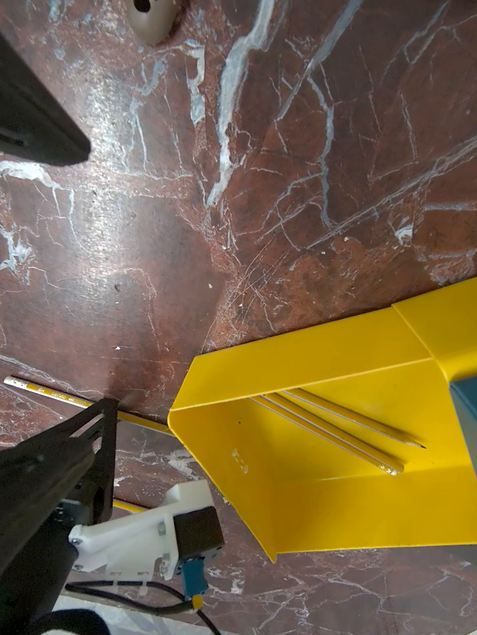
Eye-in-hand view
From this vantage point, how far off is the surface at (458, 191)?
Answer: Approx. 162 millimetres.
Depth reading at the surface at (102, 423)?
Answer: Approx. 252 millimetres.
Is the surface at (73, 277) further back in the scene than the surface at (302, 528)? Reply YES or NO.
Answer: NO.
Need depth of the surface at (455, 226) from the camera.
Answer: Approx. 172 millimetres.
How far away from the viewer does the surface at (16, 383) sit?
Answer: Approx. 277 millimetres.
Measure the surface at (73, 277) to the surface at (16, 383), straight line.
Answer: Approx. 137 millimetres.
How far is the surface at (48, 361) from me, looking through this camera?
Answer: Approx. 262 millimetres.
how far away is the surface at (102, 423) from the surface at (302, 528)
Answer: Approx. 194 millimetres.
